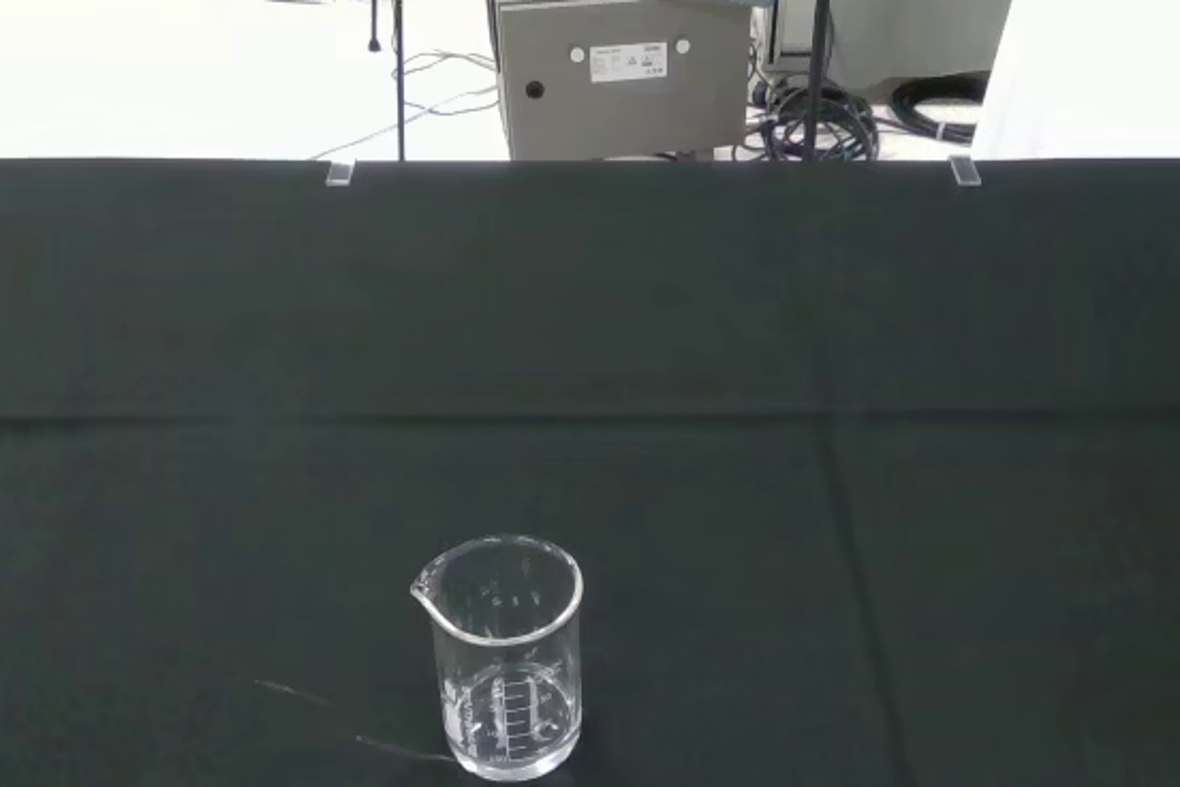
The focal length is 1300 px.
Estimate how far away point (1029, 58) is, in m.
1.745
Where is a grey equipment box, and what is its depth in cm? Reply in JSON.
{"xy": [616, 56], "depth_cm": 201.6}
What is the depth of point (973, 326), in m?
0.888
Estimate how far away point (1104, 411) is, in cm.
81.8
